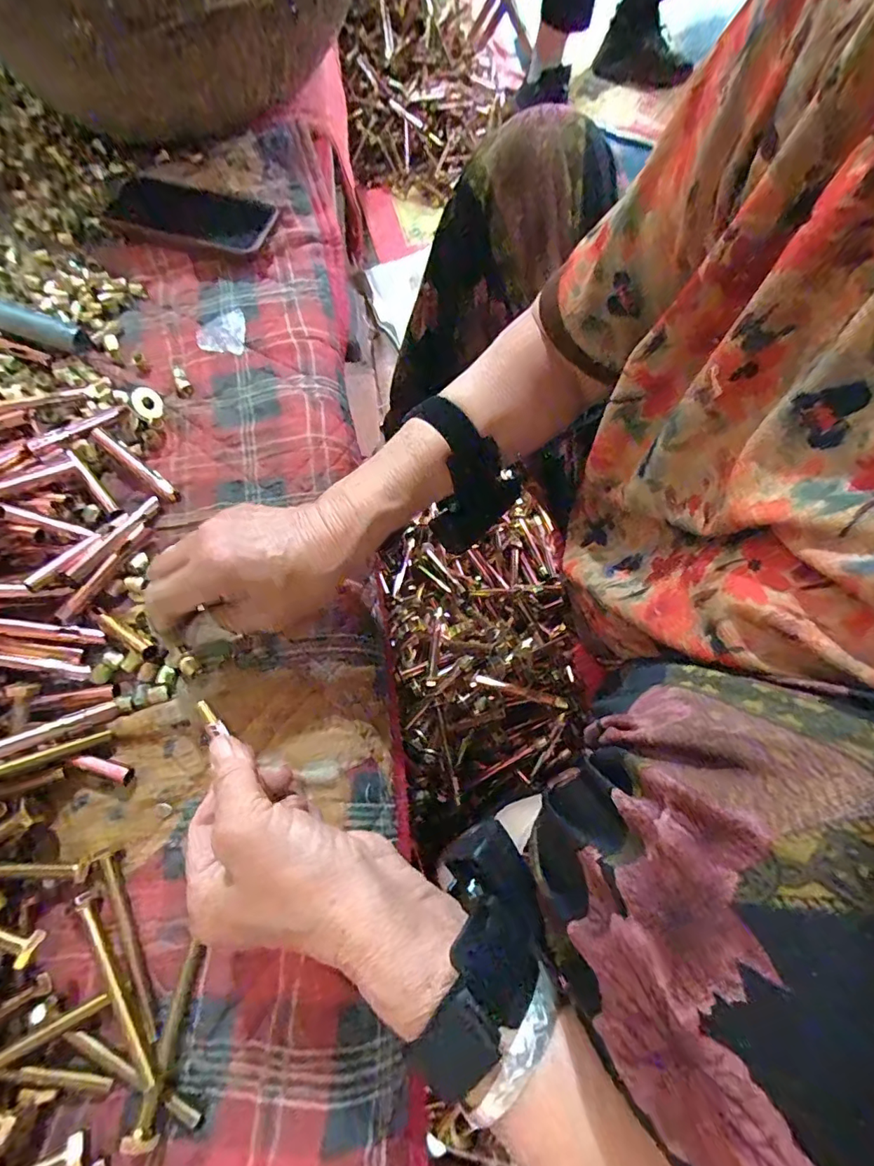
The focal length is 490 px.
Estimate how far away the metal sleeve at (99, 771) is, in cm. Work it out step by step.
Edges: (72, 758), (133, 779)
Physical size across the view ≈ 4.1 cm
Apparent size = √((133 - 72)² + (779 - 758)²) = 65 px
Distance from the camera = focal length × physical size / apparent size = 490 × 4.1 / 65 = 30.9 cm
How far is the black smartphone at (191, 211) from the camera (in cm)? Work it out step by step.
Edges: (111, 200), (270, 235)
Physical size across the view ≈ 16.0 cm
Apparent size = √((270 - 111)² + (235 - 200)²) = 163 px
Distance from the camera = focal length × physical size / apparent size = 490 × 16.0 / 163 = 48.1 cm
